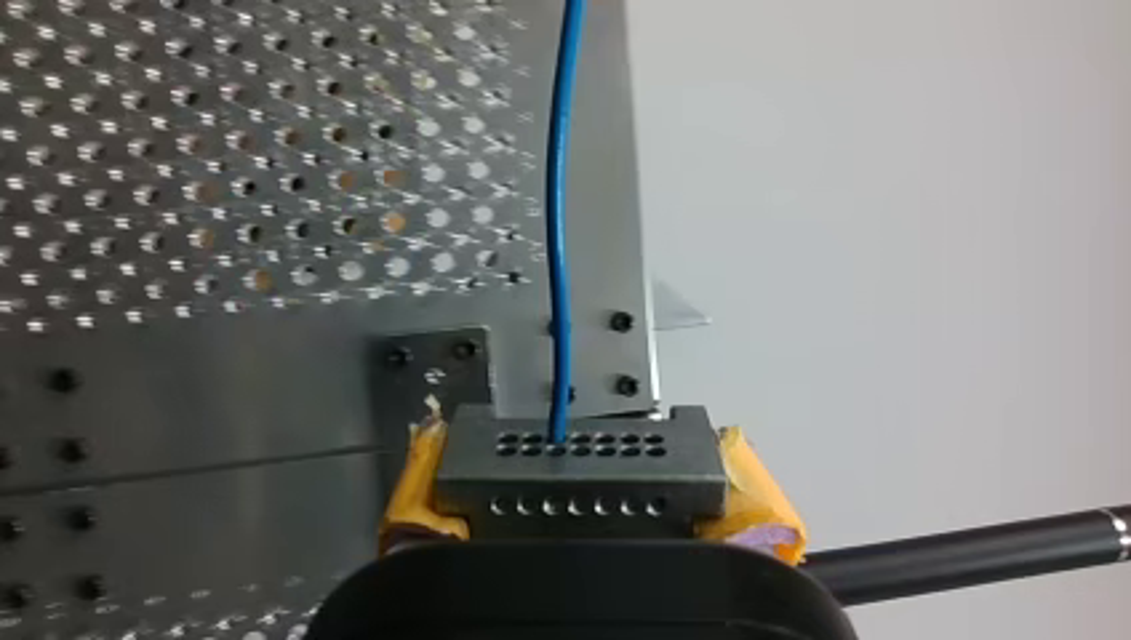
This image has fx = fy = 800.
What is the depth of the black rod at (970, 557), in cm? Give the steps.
Actual size ≈ 2.7 cm
Endpoints: (966, 531), (974, 584)
Apparent size = √((974 − 966)² + (584 − 531)²) = 54 px
Distance = focal length × actual size / apparent size = 800 × 2.7 / 54 = 40.0 cm
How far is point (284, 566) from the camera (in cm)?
35.9
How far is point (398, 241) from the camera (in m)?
0.357
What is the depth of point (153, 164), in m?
0.343
